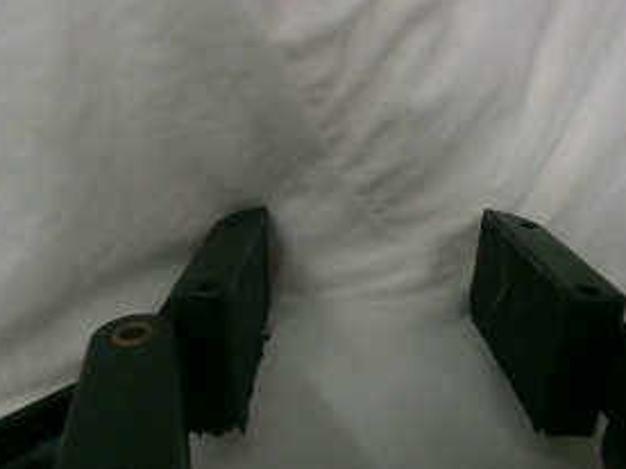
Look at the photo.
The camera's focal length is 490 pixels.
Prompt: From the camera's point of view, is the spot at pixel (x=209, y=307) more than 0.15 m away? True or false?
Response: False.

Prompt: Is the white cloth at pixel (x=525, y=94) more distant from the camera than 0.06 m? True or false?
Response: True.

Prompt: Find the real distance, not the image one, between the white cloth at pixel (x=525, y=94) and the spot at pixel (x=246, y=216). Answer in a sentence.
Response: They're about 0.085 m apart.

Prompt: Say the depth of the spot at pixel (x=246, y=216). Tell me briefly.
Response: 0.111 m.

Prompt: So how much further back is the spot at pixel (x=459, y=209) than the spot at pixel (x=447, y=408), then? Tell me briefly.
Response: 0.031 m, approximately.

